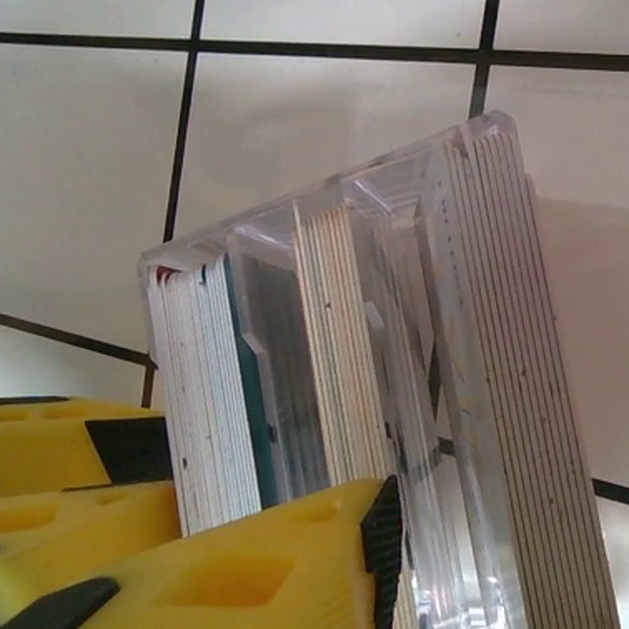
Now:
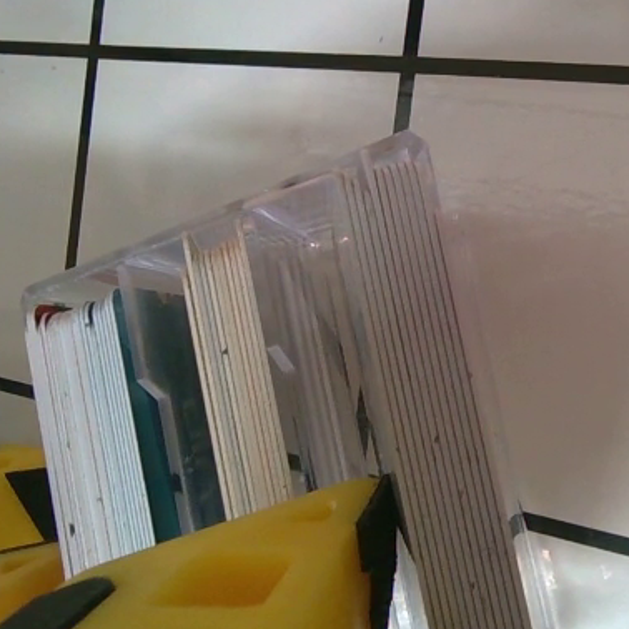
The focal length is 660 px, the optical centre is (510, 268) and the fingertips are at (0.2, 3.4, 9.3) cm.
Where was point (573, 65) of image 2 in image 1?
out of view
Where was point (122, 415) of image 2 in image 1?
[230, 364]
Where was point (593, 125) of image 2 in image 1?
out of view
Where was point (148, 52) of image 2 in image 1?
[243, 46]
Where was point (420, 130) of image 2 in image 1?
[507, 110]
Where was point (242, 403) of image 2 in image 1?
[342, 356]
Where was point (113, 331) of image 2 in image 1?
[223, 290]
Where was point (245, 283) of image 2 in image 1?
[347, 247]
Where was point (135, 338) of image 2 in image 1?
[241, 297]
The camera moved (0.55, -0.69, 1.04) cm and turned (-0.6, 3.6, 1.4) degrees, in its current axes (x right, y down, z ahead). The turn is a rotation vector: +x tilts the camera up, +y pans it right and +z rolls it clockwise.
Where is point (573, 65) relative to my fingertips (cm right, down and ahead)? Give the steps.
In image 1: out of view, so can't triangulate
Depth ~ 14.5 cm
Right of the camera = (x - centre x) * depth / focal length = (573 - 510) * 14.5 / 660 = 1.4 cm
Down from the camera = (y - centre y) * depth / focal length = (65 - 268) * 14.5 / 660 = -4.5 cm
Offset = (right, down, depth) - fingertips = (1.4, -4.5, 14.5) - (0.2, 3.4, 9.3) = (1.2, -7.9, 5.2) cm
If I closed now, would that point be between the fingertips? no
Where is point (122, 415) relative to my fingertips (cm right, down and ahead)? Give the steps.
In image 1: (230, 364)
Lens distortion: small
With the camera's turn undone = (230, 364) rotated by (0.6, -3.6, -1.4) degrees = (183, 367)
Parallax in x = 183 - 122 = 61 px
Pixels from centre = 183 - 510 = -327 px
Depth = (focal length * move right - pixels from centre * move ahead) / parallax = (660 * 0.55 - (-327) * 1.04) / 61 = (363 - (-340.08)) / 61 = 703.08 / 61 = 11.5 cm
Right of the camera = (x - centre x) * depth / focal length = (122 - 510) * 11.5 / 660 = -6.8 cm
Down from the camera = (y - centre y) * depth / focal length = (415 - 268) * 11.5 / 660 = 2.6 cm
Offset = (right, down, depth) - fingertips = (-6.8, 2.6, 11.5) - (0.2, 3.4, 9.3) = (-7.0, -0.8, 2.2) cm
If I closed now, would that point be between the fingertips? no
